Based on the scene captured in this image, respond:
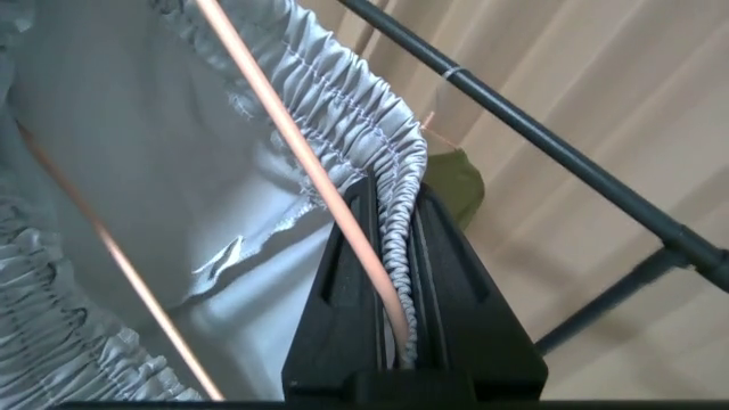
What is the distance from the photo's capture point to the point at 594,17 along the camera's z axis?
0.52 m

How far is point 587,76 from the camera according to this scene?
548mm

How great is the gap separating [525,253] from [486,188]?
14.7 cm

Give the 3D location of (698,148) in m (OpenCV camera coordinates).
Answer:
(0.482, -0.084, 0.521)

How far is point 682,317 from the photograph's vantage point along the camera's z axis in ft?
2.09

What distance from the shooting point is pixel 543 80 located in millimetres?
577

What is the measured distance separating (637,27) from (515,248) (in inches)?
15.60

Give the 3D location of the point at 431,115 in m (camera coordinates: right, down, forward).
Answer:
(0.130, -0.169, 0.684)

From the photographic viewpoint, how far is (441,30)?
24.21 inches

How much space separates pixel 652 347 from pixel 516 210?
36.5cm

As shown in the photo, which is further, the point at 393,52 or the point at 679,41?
the point at 393,52

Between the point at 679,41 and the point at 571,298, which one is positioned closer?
the point at 679,41

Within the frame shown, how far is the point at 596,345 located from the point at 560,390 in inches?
6.18

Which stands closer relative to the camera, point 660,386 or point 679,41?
point 679,41

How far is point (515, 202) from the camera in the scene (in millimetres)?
672

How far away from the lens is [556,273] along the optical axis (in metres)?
0.70

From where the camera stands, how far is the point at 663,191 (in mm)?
564

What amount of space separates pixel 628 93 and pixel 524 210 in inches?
9.36

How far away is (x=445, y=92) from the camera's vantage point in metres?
0.66

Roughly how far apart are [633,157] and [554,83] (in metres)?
0.17

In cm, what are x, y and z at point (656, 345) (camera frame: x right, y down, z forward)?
(55.0, 25.7, 67.9)
